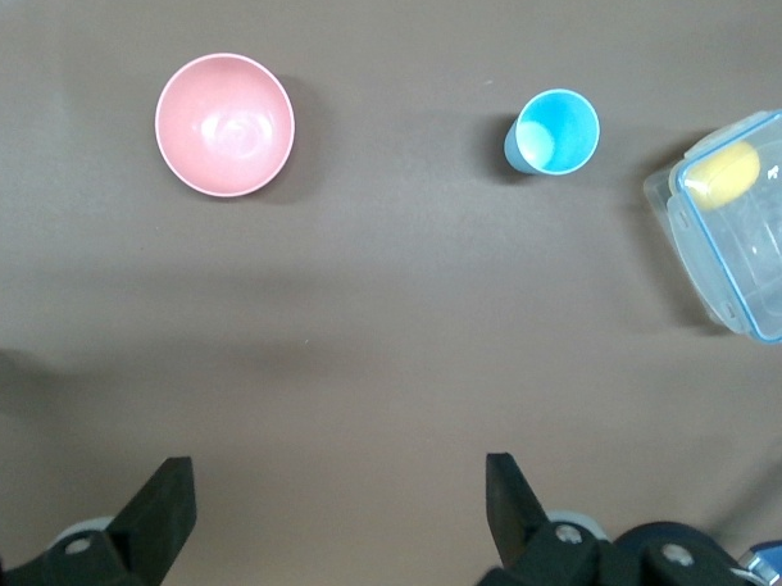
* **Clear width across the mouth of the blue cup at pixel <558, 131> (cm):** 6.8
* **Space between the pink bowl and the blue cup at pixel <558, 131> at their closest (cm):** 20.8
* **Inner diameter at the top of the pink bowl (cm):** 12.4
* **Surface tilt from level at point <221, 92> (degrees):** 35
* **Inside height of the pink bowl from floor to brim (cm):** 3.9
